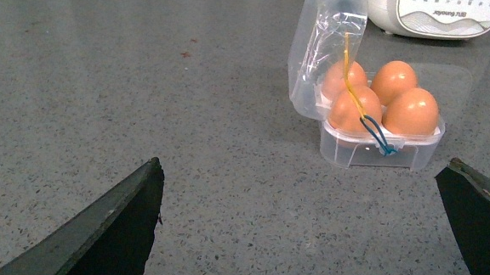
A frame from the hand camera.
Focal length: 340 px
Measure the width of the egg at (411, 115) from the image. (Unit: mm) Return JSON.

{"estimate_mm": 40}

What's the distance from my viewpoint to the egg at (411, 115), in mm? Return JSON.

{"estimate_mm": 257}

